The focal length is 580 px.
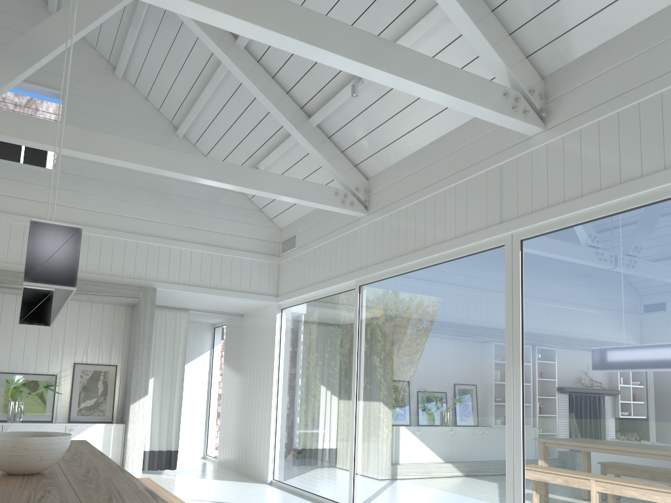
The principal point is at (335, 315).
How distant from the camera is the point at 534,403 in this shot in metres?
3.93

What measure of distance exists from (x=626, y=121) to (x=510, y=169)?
930 mm

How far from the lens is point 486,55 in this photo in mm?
3935

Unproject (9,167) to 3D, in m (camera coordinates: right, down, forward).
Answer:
(-3.68, -1.66, 6.51)

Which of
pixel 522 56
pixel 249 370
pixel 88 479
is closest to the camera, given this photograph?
pixel 88 479

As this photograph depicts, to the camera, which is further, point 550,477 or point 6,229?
point 6,229

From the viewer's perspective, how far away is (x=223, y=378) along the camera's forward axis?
9646 millimetres

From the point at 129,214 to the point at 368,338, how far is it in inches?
136

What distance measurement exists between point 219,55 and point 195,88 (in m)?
1.20

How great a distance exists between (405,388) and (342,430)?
128cm

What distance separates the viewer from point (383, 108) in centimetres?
520

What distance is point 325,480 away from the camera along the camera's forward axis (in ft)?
21.1

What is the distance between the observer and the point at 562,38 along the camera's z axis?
12.5 feet

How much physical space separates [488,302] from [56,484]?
315 centimetres

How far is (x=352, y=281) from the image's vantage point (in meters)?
6.24

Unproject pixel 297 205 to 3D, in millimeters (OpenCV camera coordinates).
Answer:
(-488, -1388, 7358)

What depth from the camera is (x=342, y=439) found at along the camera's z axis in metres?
6.19

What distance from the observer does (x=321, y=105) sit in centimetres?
563

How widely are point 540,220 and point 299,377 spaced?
4040 millimetres

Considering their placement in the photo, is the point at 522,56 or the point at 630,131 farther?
the point at 522,56

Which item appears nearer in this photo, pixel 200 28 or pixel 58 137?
pixel 58 137

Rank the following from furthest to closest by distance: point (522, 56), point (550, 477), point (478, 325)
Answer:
point (478, 325) → point (522, 56) → point (550, 477)

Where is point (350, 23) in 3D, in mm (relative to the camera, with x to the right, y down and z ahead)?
(124, -2353, 4669)
